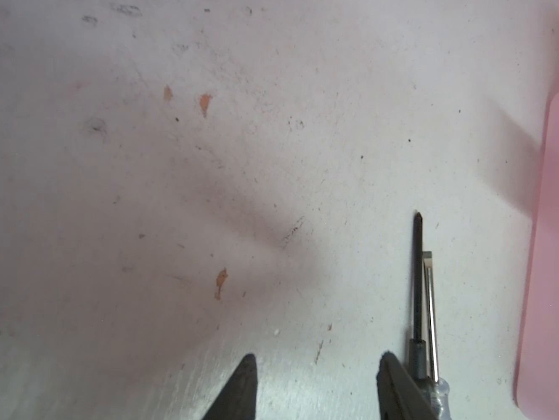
Query: Give the depth of the spot at (160, 86) relative to the camera.
Result: approx. 10.6 centimeters
Query: Any idea how far the spot at (160, 86) is from the spot at (110, 86)?
Result: approx. 1.5 centimeters
Query: Q: distance between the spot at (470, 144) and the spot at (461, 386)?
Result: approx. 14.9 centimeters
Query: From this vantage point, how far off is the spot at (110, 86)?
Result: approx. 10.1 centimeters
